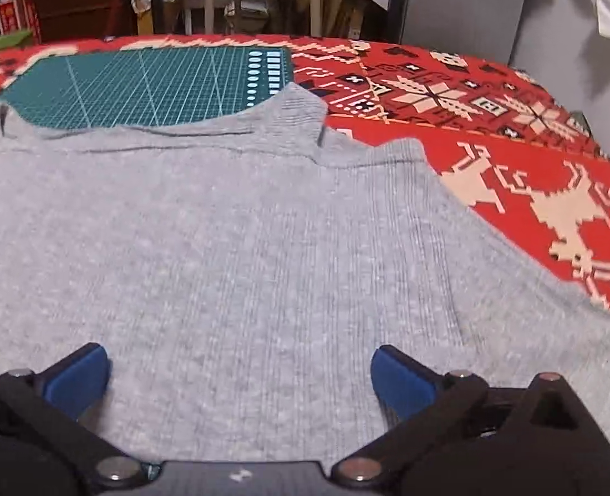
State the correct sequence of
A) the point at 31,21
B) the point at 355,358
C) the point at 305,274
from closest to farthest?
the point at 355,358
the point at 305,274
the point at 31,21

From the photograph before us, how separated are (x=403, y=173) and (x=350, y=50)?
265 millimetres

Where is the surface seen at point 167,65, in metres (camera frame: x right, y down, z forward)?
(-0.128, -0.179, 0.358)

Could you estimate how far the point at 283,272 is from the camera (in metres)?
0.180

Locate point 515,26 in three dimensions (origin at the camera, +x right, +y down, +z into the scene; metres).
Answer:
(0.898, -0.880, 1.349)

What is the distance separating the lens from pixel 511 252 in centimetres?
21.3

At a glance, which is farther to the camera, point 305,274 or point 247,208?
point 247,208

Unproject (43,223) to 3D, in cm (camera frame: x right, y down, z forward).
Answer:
(-13.4, -1.3, 18.2)

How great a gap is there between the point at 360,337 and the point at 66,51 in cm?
47.7

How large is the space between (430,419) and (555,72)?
5.519 ft

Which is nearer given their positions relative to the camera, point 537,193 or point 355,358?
point 355,358

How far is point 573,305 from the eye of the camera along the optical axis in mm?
187

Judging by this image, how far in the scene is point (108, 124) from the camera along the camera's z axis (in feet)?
0.897

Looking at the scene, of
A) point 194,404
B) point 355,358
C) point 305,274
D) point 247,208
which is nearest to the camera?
point 194,404

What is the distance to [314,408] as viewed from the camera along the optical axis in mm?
139

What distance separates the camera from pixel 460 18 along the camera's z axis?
1.334 metres

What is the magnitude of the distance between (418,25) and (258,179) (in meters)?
1.475

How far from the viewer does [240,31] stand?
4.849 ft

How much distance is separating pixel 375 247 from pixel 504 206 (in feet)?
0.379

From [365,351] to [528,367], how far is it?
0.259 ft

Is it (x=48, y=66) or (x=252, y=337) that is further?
(x=48, y=66)

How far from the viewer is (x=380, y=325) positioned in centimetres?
16.6

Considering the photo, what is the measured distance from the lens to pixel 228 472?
0.054 m
